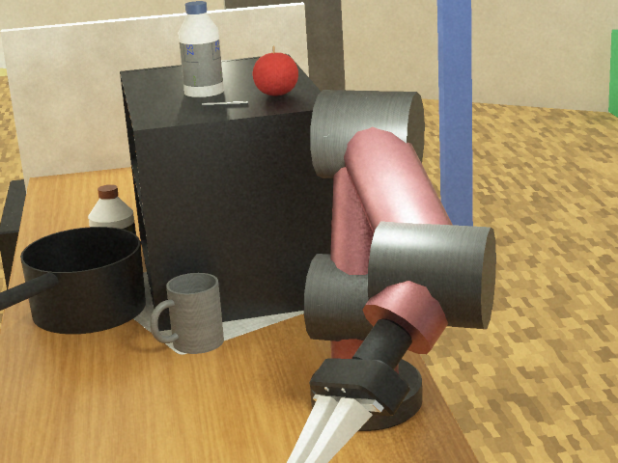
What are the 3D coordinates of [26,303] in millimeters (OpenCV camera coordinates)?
(-421, 107, 1724)

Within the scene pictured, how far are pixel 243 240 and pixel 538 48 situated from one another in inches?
136.41

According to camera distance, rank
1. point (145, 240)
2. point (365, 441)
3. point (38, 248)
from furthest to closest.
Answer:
1. point (145, 240)
2. point (38, 248)
3. point (365, 441)

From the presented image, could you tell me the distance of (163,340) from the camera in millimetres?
1526

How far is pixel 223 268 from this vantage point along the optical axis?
1597 millimetres

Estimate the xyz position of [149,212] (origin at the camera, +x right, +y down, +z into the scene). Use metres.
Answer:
(-0.213, -0.025, 1.546)

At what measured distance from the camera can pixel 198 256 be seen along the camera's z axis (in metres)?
1.582

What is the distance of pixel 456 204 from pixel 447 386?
0.670 m

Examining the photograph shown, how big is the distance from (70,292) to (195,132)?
0.945 ft

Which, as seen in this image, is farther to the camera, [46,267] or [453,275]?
[46,267]

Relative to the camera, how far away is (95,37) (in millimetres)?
2195

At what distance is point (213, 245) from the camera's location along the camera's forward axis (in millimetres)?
1582

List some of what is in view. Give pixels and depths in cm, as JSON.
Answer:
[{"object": "bottle", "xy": [200, 52], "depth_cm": 161.6}, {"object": "mug", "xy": [191, 313], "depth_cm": 152.0}]

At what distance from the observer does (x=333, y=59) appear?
333.5cm

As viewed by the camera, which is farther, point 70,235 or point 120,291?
point 70,235

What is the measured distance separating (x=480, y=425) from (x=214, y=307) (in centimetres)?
122.6

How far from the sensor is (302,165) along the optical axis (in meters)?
1.566

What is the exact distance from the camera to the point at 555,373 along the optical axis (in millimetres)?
2794
